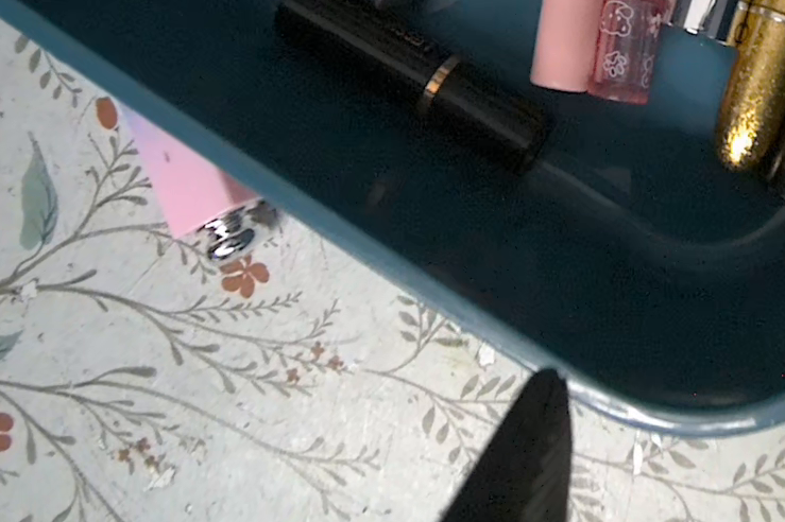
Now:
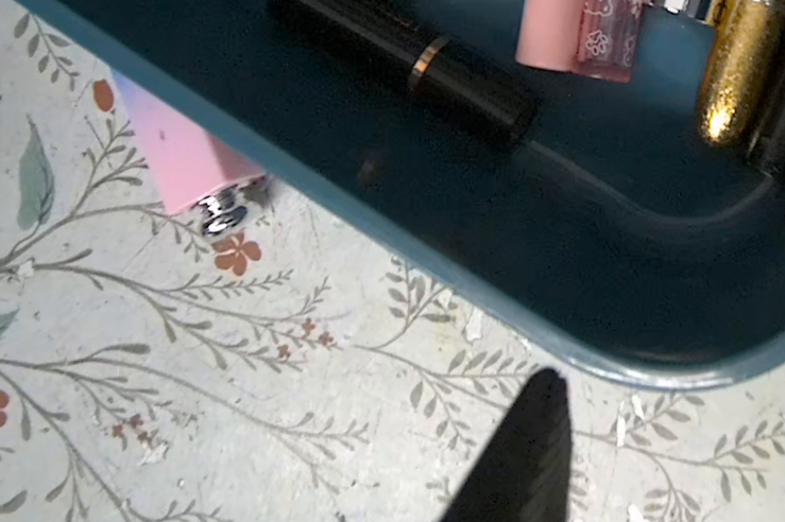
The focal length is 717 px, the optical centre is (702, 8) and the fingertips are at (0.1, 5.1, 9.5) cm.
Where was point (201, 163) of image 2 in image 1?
[205, 186]
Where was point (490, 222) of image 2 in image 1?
[503, 251]
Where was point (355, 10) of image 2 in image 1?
[365, 28]
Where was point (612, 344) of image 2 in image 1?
[631, 384]
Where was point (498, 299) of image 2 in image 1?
[510, 337]
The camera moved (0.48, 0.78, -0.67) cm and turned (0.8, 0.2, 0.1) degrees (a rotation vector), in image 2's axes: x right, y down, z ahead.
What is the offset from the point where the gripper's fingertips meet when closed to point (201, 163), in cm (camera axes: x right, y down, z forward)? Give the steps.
Match in image 1: (205, 186)
Lens distortion: small
With the camera's turn undone = (205, 186) rotated by (-0.8, -0.2, -0.1) degrees = (200, 198)
Disparity in y = 198 - 163 = 35 px
Pixels from centre = 198 - 8 = 190 px
Depth = (focal length × move down - pixels from centre × move ahead) / disparity = (717 × 0.78 - 190 × (-0.67)) / 35 = (559.26 - (-127.3)) / 35 = 686.56 / 35 = 19.6 cm
Right of the camera ≈ -13.7 cm
Down from the camera ≈ 4.0 cm
From the fingertips = (right, down, depth) - fingertips = (-13.7, 4.0, 19.6) - (0.1, 5.1, 9.5) = (-13.8, -1.1, 10.1) cm
Would closing now pinch that exact spot? no
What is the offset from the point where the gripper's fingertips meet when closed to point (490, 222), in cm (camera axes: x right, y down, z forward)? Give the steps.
Match in image 1: (503, 251)
Lens distortion: small
With the camera's turn undone = (503, 251) rotated by (-0.8, -0.2, -0.1) degrees = (500, 263)
Disparity in y = 263 - 222 = 41 px
Pixels from centre = 263 - 8 = 255 px
Depth = (focal length × move down - pixels from centre × move ahead) / disparity = (717 × 0.78 - 255 × (-0.67)) / 41 = (559.26 - (-170.85)) / 41 = 730.11 / 41 = 17.8 cm
Right of the camera ≈ -5.3 cm
Down from the camera ≈ 5.0 cm
From the fingertips = (right, down, depth) - fingertips = (-5.3, 5.0, 17.8) - (0.1, 5.1, 9.5) = (-5.4, -0.1, 8.3) cm
Would closing now pinch that exact spot? no
